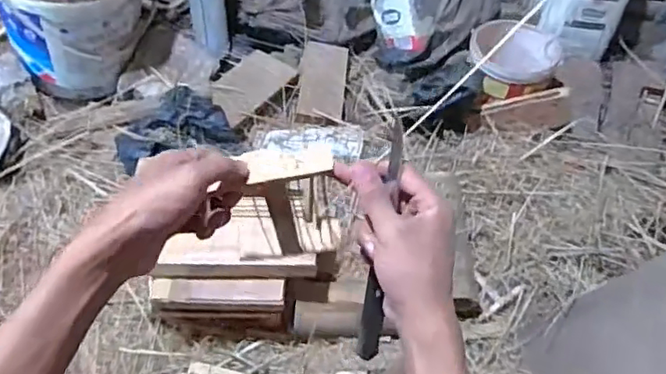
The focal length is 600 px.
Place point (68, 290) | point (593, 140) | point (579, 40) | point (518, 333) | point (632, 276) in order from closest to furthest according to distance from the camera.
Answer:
1. point (68, 290)
2. point (632, 276)
3. point (518, 333)
4. point (593, 140)
5. point (579, 40)

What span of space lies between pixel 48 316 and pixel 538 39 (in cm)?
111.5

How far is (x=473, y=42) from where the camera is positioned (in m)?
1.219

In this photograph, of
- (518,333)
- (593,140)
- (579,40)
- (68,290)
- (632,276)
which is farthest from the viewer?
(579,40)

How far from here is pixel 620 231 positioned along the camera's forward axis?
104.8 centimetres

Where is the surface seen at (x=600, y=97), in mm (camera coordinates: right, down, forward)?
(572, -192, 1290)

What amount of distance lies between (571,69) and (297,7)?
0.633 meters

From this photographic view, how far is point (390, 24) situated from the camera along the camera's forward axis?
1.328 m

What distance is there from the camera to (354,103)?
4.270ft

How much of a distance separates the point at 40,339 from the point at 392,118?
941 millimetres

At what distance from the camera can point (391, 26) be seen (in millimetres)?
1328

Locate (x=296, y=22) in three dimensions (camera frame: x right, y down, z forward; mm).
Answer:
(-84, -375, 1365)

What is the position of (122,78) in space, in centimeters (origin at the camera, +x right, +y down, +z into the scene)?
(-44.4, -22.8, 125.7)

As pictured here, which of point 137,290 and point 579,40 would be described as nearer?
point 137,290

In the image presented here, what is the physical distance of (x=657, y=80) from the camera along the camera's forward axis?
1299 mm

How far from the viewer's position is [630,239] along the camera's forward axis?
1035 mm

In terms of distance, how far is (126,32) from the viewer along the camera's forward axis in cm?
119.8

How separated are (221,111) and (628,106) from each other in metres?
0.843

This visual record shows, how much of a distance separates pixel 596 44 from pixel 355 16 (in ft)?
1.811

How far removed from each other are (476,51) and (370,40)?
0.918ft

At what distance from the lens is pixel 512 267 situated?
1.024 meters

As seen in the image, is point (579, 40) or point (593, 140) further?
point (579, 40)
